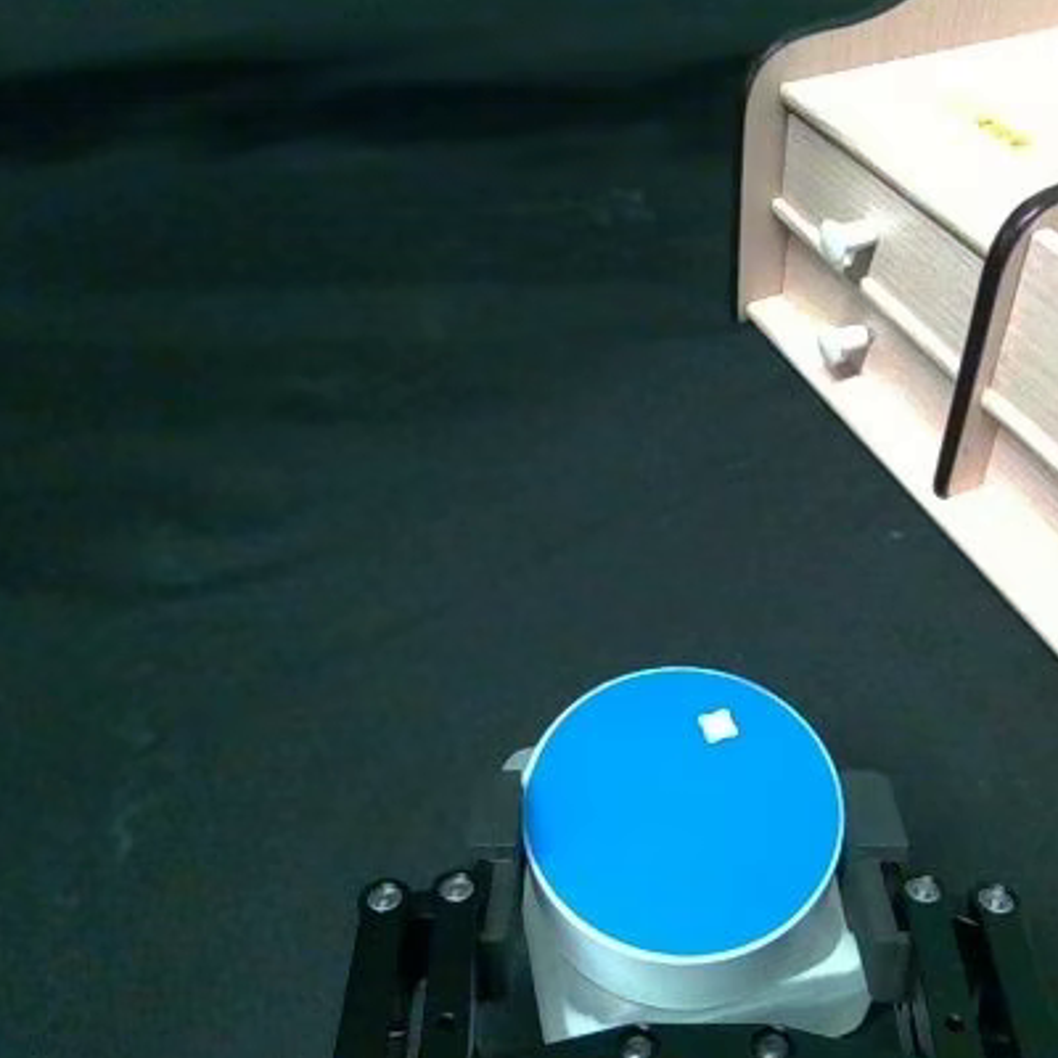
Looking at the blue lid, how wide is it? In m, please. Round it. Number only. 0.04
